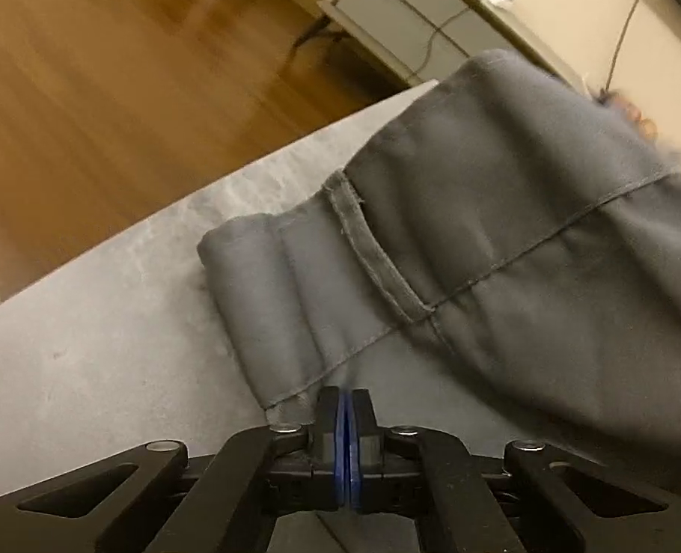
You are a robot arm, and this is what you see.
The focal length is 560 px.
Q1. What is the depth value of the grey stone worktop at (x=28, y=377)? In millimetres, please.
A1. 133

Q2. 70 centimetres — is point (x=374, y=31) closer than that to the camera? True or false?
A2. false

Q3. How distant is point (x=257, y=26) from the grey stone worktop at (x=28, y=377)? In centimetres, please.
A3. 171.0

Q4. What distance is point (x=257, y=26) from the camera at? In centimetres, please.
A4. 162.6

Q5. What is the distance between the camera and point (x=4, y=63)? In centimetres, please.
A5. 91.0

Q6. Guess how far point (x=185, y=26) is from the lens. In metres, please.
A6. 1.379

